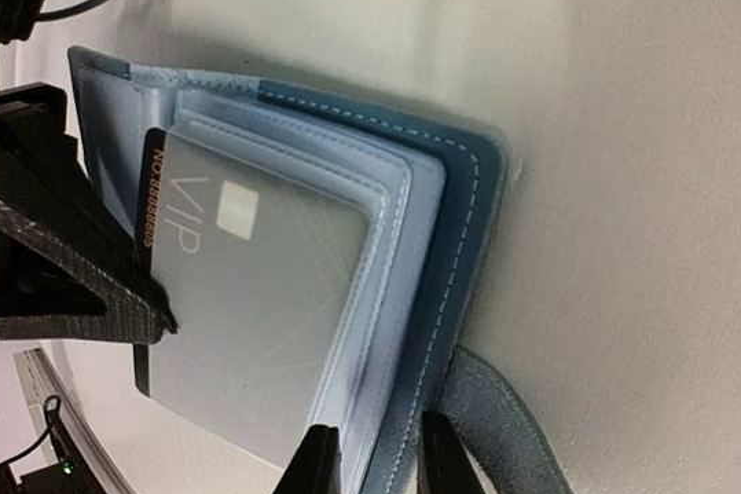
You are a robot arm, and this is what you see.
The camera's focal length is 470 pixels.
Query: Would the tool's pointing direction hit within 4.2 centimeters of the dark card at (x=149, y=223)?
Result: No.
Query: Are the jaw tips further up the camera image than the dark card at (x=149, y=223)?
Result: No.
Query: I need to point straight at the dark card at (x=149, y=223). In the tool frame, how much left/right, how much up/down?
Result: It's 52 millimeters to the left and 38 millimeters up in the gripper's frame.
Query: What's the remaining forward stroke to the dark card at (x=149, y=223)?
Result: Looks like 31 millimeters.
